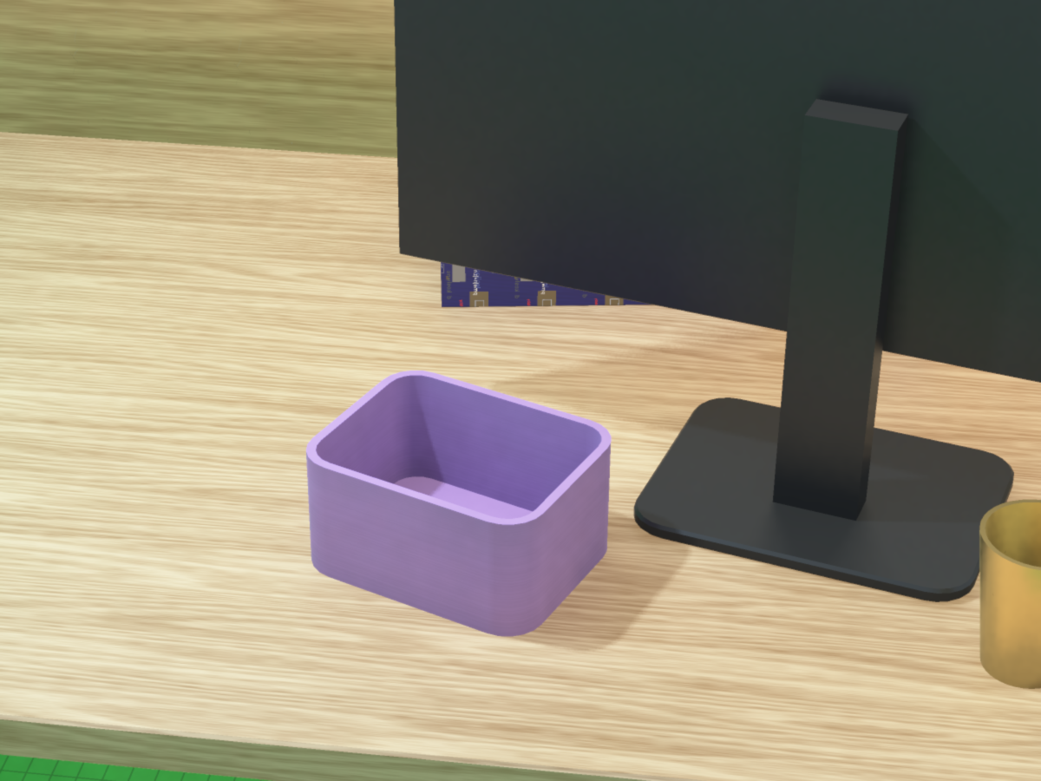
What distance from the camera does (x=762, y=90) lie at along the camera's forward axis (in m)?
1.307

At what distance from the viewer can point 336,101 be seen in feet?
6.580

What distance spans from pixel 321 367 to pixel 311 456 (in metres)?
0.254

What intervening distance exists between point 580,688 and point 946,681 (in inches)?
8.36

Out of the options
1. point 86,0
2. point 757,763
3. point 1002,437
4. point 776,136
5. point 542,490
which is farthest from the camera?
point 86,0

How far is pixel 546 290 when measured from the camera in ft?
5.400

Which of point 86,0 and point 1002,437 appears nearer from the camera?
point 1002,437

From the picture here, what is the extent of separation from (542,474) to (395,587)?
0.421 feet

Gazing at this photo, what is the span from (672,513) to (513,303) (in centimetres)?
30.3

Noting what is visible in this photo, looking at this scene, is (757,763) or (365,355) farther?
(365,355)

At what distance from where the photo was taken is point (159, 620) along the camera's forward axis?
1.319m

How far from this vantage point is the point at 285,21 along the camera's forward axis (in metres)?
1.971

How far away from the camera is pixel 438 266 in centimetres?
170.6

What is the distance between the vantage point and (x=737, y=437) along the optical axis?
1.481 m

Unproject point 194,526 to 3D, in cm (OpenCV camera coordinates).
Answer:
(-20.7, 8.6, 140.4)

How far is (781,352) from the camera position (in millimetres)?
1598

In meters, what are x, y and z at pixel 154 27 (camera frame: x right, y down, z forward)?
(-0.330, -0.328, 1.991)
